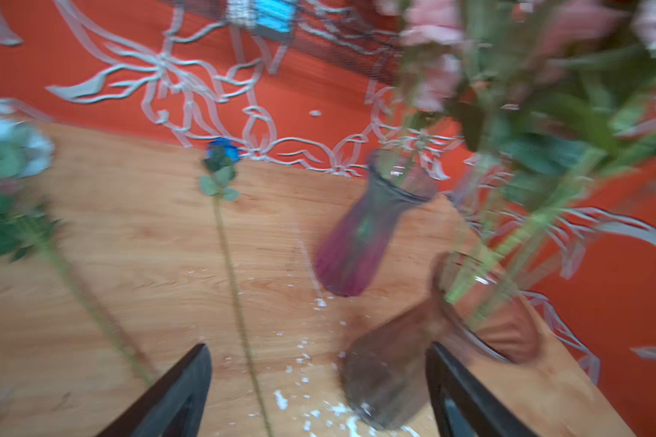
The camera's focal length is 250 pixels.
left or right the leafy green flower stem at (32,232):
left
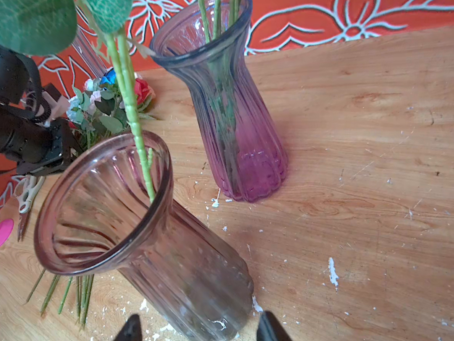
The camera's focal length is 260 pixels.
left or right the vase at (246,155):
right
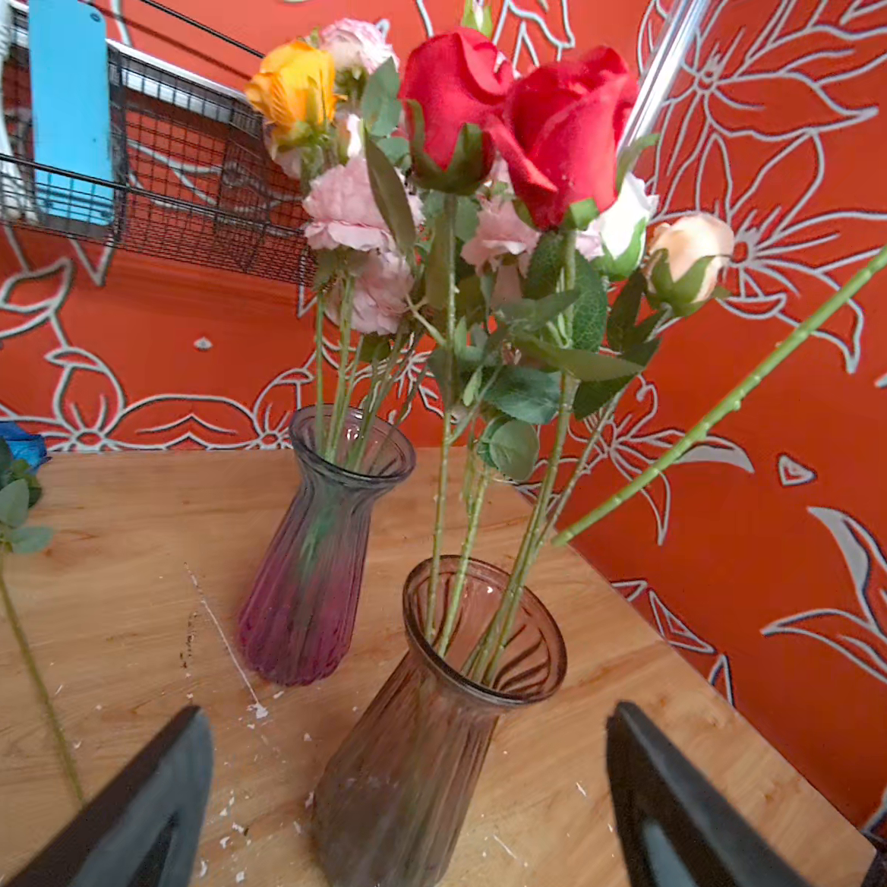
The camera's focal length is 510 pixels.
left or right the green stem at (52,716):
left
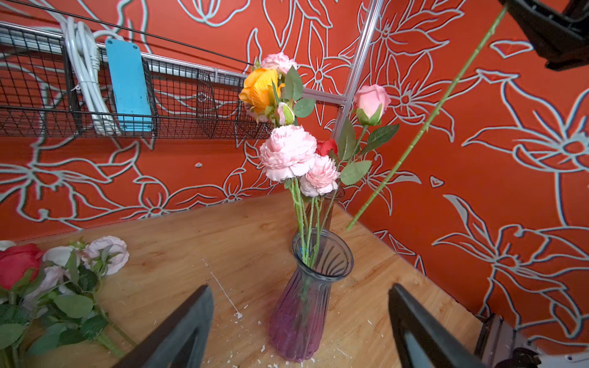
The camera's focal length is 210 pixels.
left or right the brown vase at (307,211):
right
